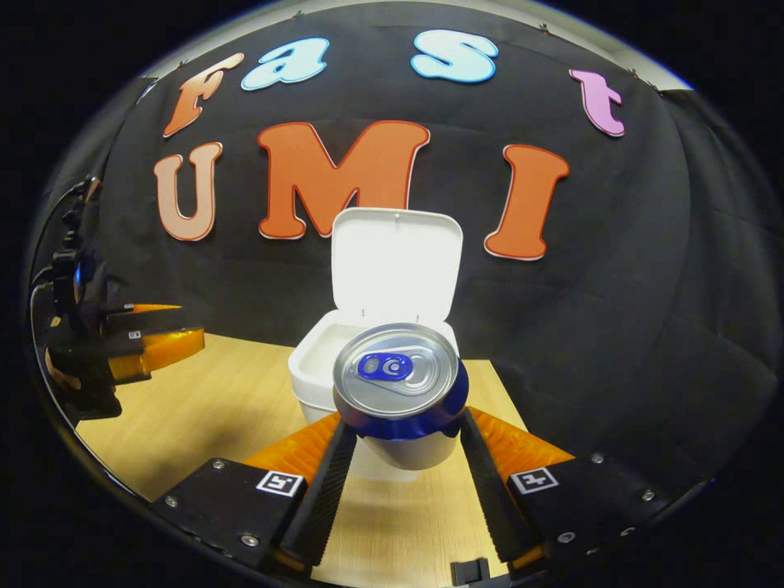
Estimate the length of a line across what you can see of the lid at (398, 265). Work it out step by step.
Physical span ~ 18.5 cm
Edges: (331, 262), (458, 268)
Span in pixels = sqrt((458 - 331)**2 + (268 - 262)**2) = 127 px
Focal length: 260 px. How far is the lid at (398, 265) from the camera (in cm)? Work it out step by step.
Depth = focal length * physical span / span in pixels = 260 * 18.5 / 127 = 37.9 cm
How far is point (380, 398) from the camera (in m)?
0.096
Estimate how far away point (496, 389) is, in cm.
59.4
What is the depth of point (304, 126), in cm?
36.9
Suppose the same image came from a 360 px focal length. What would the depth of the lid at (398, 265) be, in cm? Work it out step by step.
Depth = focal length * physical span / span in pixels = 360 * 18.5 / 127 = 52.4 cm
